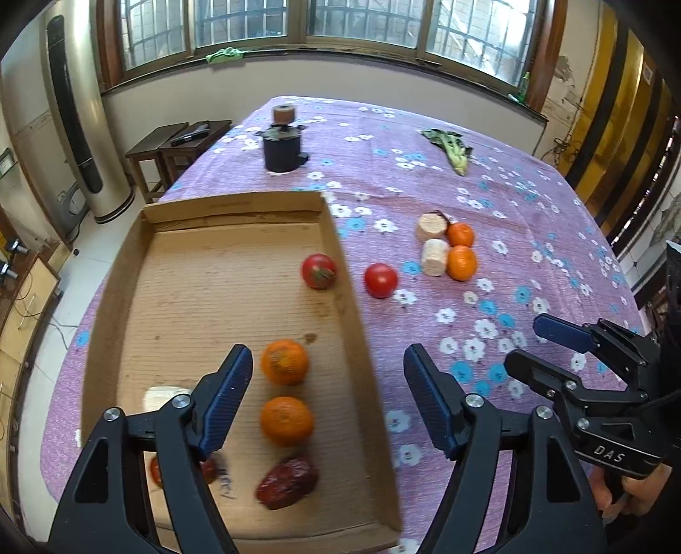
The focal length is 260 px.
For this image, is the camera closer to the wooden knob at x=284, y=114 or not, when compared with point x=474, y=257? no
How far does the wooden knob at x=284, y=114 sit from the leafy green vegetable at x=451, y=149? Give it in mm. 322 mm
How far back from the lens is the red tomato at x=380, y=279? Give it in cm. 22.2 cm
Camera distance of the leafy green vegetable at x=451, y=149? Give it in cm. 42.1 cm
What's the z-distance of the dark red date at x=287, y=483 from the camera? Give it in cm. 11.9 cm
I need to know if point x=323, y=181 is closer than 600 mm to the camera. yes
